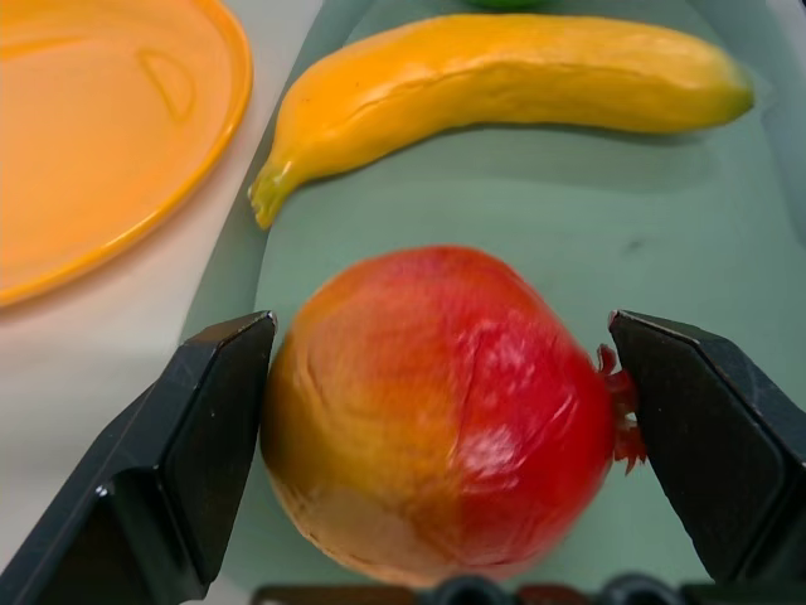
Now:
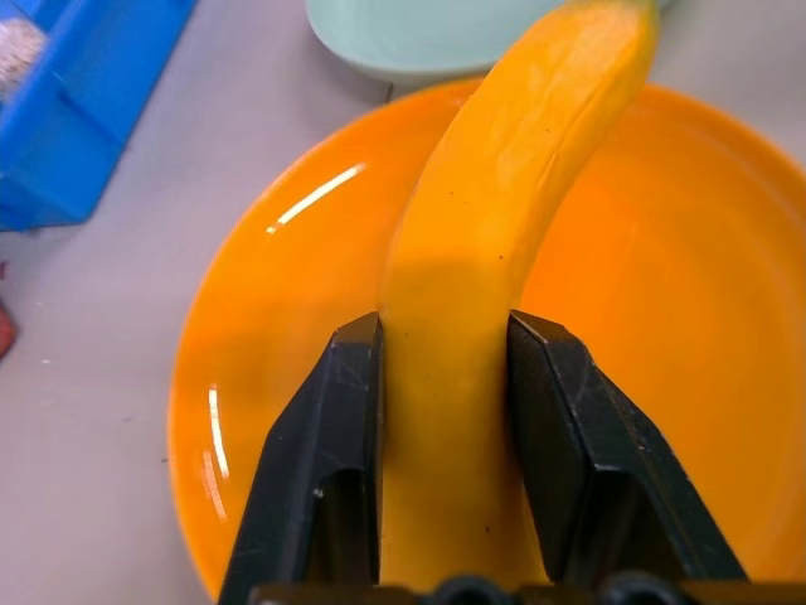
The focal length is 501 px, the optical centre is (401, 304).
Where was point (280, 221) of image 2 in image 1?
out of view
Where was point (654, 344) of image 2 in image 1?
[143, 131]
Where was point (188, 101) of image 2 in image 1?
out of view
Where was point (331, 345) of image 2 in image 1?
on the gripper
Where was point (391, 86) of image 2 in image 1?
out of view
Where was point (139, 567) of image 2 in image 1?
out of view
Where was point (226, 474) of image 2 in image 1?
out of view
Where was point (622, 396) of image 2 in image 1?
on the gripper
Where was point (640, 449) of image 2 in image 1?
on the gripper
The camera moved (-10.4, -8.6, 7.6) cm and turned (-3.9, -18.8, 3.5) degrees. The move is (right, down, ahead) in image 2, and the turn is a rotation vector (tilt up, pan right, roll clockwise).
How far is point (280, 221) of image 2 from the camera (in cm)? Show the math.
In image 1: out of view, so can't triangulate
Depth ~ 19.2 cm
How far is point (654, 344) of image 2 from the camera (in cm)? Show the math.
In image 1: (143, 131)
Lens distortion: small
With the camera's turn undone = (143, 131) rotated by (3.9, 18.8, -3.5) degrees = (313, 123)
Disparity in x = 313 - 654 = -341 px
Pixels from centre = 313 - 401 = -88 px
Depth = (focal length * move right - pixels from centre * move ahead) / disparity = (501 * (-10.4) - (-88) * 7.6) / (-341) = (-5210.4 - (-668.8)) / (-341) = -4541.6 / (-341) = 13.3 cm
